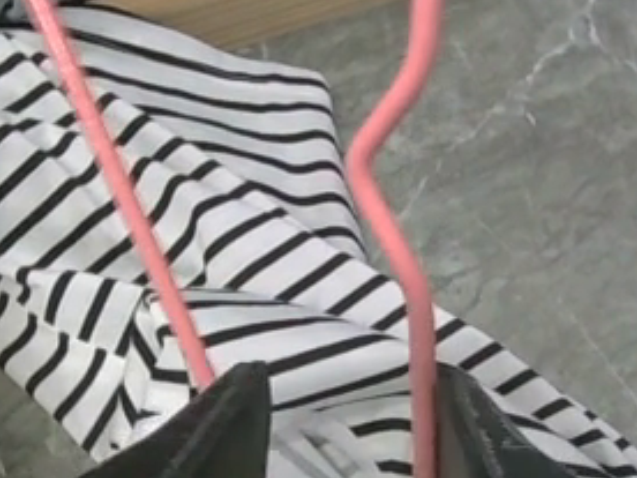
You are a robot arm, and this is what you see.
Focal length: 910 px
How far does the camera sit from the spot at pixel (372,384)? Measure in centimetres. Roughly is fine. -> 38 cm.
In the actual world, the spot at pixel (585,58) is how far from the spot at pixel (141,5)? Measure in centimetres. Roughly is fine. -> 28 cm.
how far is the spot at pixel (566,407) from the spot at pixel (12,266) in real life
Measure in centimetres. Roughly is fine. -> 26 cm.
